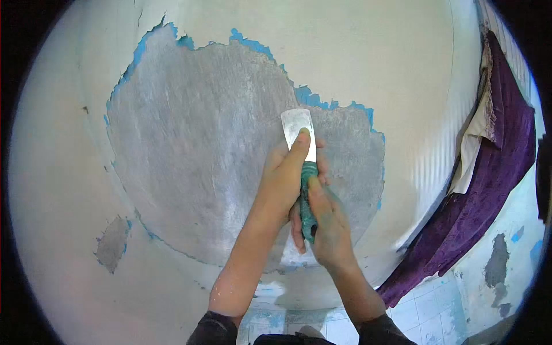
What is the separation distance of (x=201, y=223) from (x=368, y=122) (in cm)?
42.3

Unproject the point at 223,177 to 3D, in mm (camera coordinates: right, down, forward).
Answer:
(-103, -3, 312)

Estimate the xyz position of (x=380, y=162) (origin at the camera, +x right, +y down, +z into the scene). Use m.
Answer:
(0.177, -0.029, 0.278)

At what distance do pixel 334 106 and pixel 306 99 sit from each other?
0.041 metres

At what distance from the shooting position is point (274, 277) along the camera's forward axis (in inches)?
24.10

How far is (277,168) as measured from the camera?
20.3 cm

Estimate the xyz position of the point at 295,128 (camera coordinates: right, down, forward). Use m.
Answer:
(0.021, -0.068, 0.229)

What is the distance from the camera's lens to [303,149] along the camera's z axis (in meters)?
0.215

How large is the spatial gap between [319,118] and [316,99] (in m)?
0.029

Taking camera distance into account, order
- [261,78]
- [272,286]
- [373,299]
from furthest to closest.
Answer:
1. [272,286]
2. [373,299]
3. [261,78]

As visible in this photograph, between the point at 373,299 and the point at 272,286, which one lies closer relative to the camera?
the point at 373,299

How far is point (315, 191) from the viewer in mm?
206

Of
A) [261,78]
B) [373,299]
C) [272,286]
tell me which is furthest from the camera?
[272,286]

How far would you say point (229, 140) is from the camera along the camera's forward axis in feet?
0.867

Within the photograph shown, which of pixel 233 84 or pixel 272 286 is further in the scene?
pixel 272 286

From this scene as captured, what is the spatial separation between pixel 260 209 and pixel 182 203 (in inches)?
10.17

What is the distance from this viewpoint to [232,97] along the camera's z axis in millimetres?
221

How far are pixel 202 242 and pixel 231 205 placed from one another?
22.5 centimetres

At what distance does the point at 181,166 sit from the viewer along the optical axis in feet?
0.973

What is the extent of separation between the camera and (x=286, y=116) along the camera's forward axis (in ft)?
0.755

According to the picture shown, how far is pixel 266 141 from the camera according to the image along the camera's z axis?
0.862ft

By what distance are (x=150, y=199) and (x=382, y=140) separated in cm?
52.3
